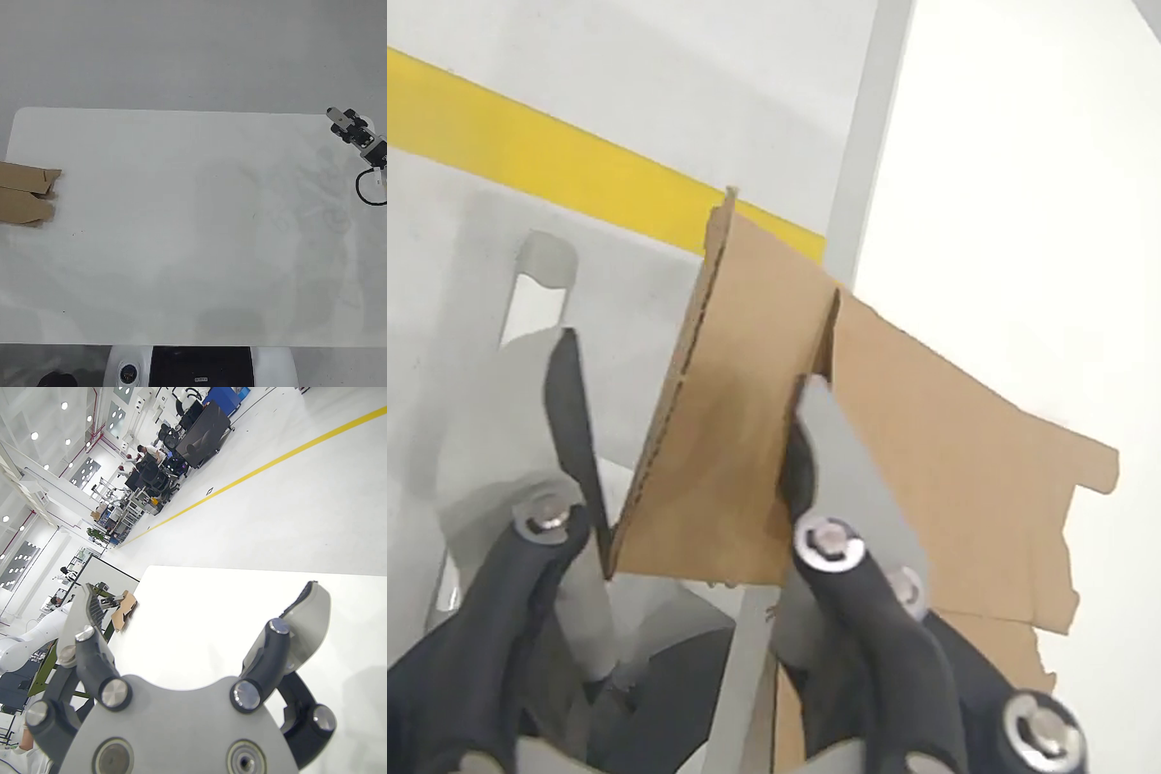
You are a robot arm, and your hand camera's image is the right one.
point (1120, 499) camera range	30.7 centimetres
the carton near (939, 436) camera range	18.6 centimetres
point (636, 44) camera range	77.2 centimetres
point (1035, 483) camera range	23.4 centimetres
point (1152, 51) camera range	28.5 centimetres
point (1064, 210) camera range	23.8 centimetres
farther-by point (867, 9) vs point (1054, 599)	78.8 centimetres
